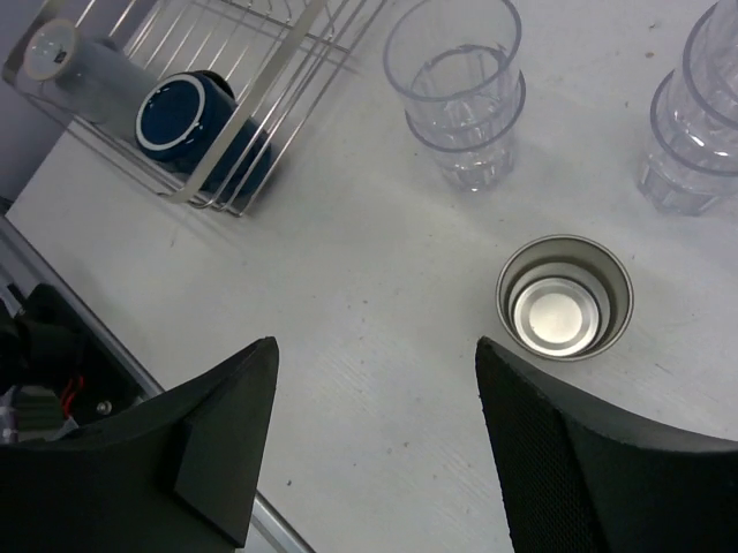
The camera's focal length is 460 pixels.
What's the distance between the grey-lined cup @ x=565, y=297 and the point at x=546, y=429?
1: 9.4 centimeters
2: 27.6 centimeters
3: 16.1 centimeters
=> 2
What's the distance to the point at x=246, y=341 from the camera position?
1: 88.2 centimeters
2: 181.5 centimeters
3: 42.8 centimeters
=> 3
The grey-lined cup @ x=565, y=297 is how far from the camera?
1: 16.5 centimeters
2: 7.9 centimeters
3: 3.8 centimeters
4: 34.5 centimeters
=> 4
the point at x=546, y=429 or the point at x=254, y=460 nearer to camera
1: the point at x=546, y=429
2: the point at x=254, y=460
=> 1
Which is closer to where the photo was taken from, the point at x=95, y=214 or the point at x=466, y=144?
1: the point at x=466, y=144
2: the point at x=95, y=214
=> 1
